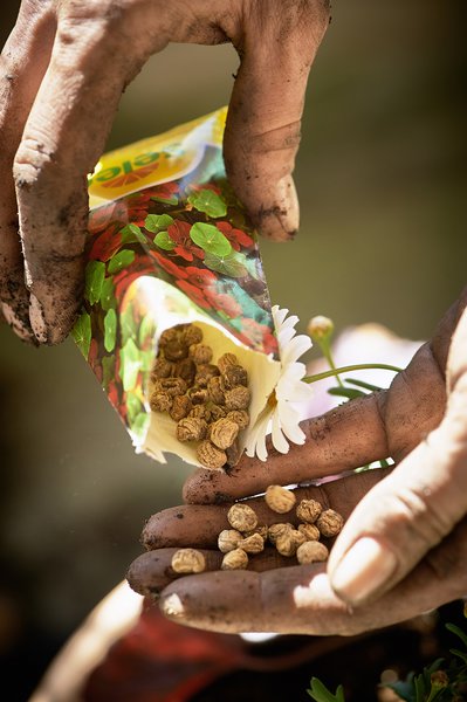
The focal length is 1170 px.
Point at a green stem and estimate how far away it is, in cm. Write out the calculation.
Pixel: (351, 369)
Edge pixels: (303, 378), (402, 369)
Size in the image = √((402 − 303)² + (378 − 369)²) = 99 px
Real size ≈ 3.1 cm
Distance from the camera = focal length × real size ÷ size in the image = 1170 × 3.1 ÷ 99 = 36.6 cm
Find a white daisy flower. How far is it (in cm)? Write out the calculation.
Pixel: (283, 392)
Edge pixels: (265, 460), (295, 316)
Size in the image = √((295 − 265)² + (460 − 316)²) = 147 px
Real size ≈ 4.3 cm
Distance from the camera = focal length × real size ÷ size in the image = 1170 × 4.3 ÷ 147 = 34.2 cm
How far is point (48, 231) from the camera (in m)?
0.329
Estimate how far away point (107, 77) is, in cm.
32.2
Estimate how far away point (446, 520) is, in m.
0.283
